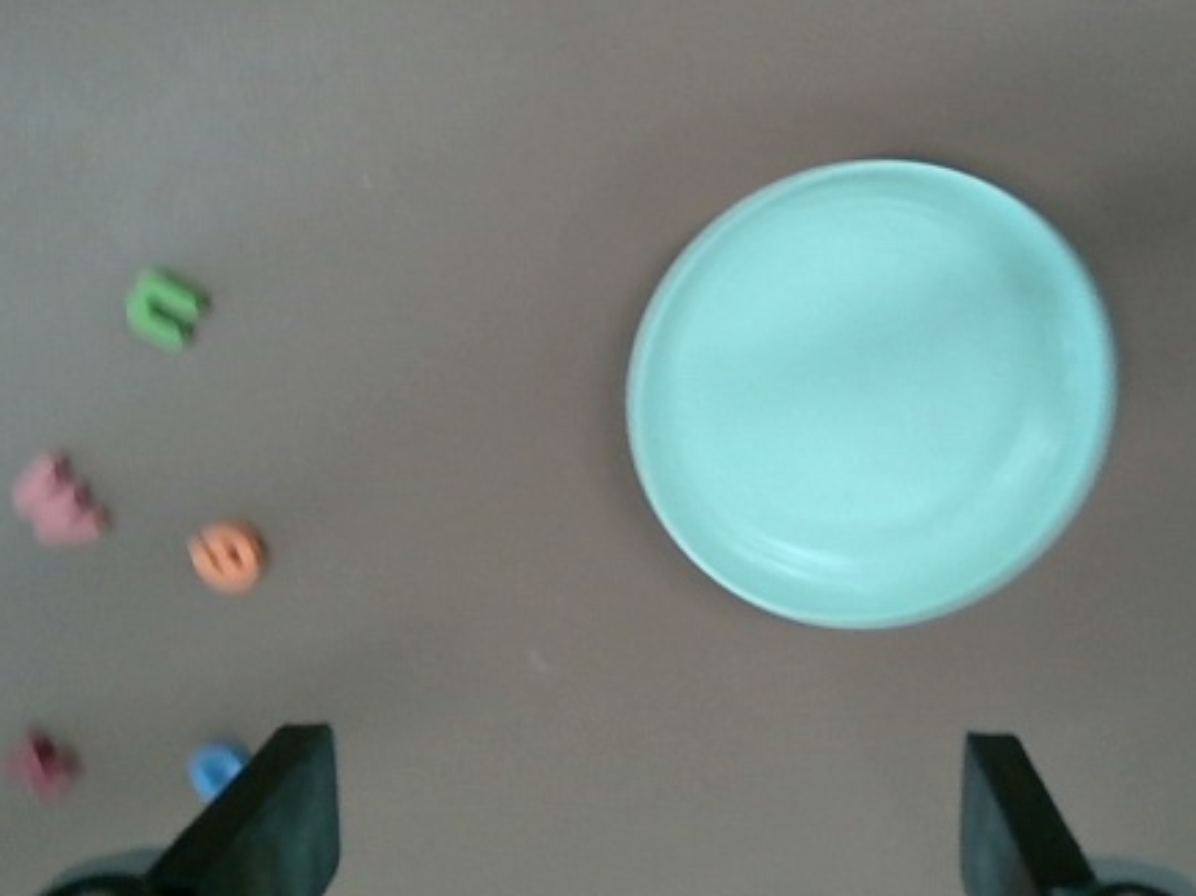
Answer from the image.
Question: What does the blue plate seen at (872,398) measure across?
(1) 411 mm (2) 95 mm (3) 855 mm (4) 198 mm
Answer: 4

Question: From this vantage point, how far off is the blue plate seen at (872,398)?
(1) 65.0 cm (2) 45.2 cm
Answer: 2

